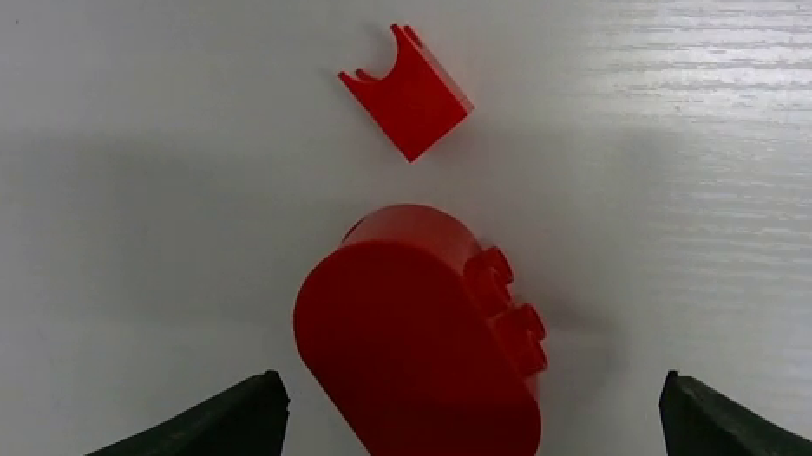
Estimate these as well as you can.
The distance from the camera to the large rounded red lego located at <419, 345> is 138 mm.
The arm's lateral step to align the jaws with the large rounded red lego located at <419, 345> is 10 mm left.
